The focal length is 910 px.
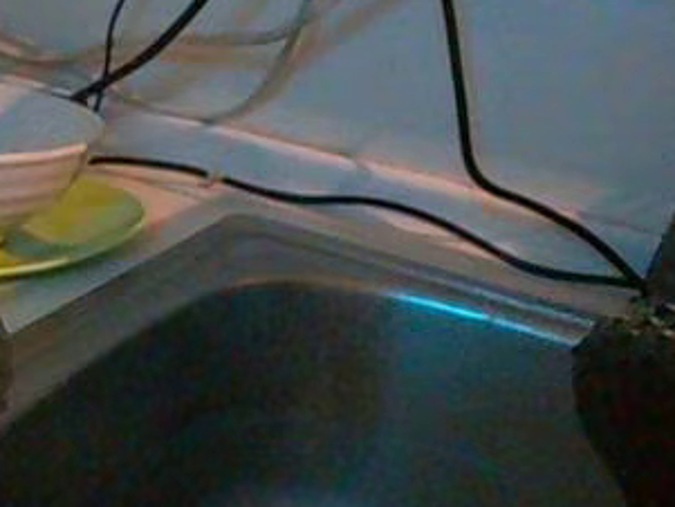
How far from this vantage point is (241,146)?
0.60 meters

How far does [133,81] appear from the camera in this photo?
62.0 centimetres

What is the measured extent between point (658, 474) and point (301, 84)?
51.1 centimetres

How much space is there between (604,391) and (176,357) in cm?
35.5

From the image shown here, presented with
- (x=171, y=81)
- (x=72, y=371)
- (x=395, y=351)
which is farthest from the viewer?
(x=171, y=81)

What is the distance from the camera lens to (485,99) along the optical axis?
549 millimetres

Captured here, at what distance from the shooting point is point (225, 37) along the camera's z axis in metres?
0.58

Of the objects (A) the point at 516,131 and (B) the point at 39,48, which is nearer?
(A) the point at 516,131

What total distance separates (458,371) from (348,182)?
154 mm

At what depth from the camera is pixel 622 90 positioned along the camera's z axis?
0.52 m

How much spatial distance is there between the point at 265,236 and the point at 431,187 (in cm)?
11.3

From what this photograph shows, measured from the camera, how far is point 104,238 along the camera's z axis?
0.45 metres

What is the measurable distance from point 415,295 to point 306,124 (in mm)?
155

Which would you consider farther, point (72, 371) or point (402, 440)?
point (402, 440)

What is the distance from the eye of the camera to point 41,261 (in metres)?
0.42

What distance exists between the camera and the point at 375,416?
514 millimetres

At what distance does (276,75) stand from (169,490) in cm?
27.6

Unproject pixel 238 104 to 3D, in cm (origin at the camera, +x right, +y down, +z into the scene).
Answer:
(-6.8, -10.1, 60.5)

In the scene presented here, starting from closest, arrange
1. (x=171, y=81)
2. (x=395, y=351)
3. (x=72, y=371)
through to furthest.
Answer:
1. (x=72, y=371)
2. (x=395, y=351)
3. (x=171, y=81)

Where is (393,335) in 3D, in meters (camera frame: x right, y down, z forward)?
(0.029, 0.045, 0.504)

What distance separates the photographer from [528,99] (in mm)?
540

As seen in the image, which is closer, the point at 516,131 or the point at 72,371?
the point at 72,371

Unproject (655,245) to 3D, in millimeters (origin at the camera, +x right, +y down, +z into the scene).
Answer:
(178, -5, 534)
